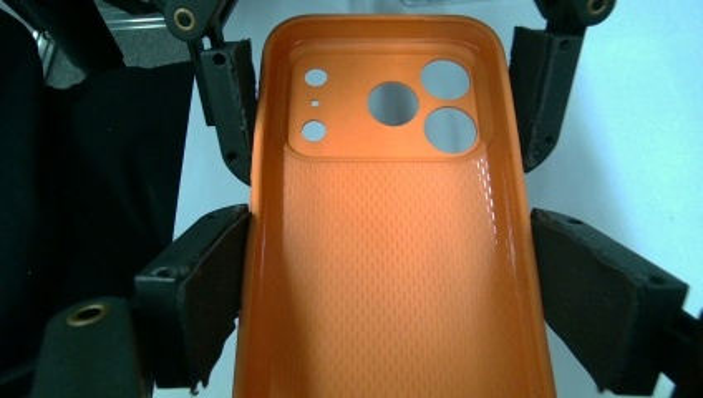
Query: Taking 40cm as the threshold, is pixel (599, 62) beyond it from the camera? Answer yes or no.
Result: no
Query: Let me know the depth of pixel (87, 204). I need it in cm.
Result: 26.5cm
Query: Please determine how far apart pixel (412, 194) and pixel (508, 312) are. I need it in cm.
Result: 3.6cm
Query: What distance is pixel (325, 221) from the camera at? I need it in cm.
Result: 9.3cm
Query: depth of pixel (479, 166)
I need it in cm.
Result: 9.7cm
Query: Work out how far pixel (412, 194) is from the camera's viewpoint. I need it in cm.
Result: 9.4cm
